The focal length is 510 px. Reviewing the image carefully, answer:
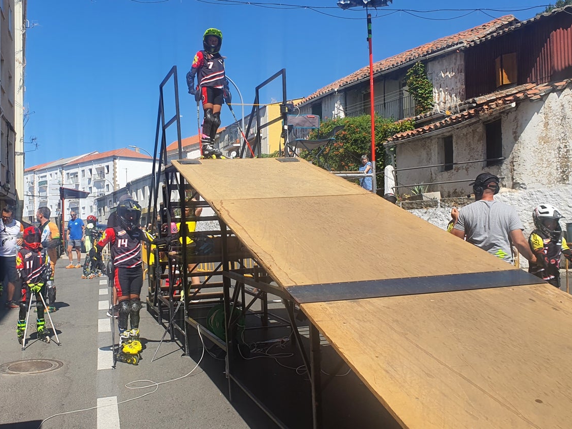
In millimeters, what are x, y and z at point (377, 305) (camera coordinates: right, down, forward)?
(499, 499, 2769)

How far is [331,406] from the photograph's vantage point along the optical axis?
14.8ft

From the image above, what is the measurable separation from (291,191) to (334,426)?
2131 millimetres

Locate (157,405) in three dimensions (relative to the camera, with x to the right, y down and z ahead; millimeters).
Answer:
(-1193, 1769, 4668)

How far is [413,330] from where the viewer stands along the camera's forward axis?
2.53 m

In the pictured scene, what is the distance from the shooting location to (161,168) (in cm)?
799

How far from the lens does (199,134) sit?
25.9 feet

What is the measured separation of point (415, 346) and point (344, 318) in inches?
14.8

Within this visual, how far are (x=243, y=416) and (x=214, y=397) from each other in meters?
0.57

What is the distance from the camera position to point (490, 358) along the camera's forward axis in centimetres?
234

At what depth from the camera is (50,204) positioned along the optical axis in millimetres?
76141

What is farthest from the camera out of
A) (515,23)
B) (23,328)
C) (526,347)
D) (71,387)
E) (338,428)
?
(515,23)

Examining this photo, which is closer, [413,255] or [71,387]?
[413,255]

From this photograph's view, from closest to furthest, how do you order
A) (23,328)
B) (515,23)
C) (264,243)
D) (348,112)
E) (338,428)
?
1. (264,243)
2. (338,428)
3. (23,328)
4. (515,23)
5. (348,112)

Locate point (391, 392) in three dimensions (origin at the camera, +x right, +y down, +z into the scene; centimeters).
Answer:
(43, 73, 206)

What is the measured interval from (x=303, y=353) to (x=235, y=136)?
32.5 metres

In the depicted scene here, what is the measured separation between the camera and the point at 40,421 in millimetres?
4283

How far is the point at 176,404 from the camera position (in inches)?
185

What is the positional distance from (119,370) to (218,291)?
5252 mm

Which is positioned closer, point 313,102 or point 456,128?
point 456,128

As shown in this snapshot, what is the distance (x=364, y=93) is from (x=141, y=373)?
24.4m

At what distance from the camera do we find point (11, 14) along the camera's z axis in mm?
25816
